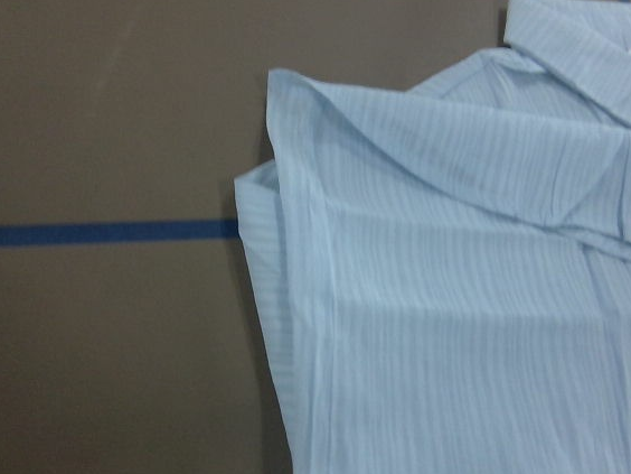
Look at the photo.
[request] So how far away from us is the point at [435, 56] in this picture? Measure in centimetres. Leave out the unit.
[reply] 30.1
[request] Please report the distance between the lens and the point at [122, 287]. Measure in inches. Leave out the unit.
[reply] 8.7
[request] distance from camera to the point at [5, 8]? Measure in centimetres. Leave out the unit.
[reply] 26.4
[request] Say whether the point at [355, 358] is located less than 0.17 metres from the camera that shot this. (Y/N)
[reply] N.
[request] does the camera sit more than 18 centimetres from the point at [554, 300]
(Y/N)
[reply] Y.
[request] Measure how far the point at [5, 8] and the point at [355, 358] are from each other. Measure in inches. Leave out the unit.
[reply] 9.7
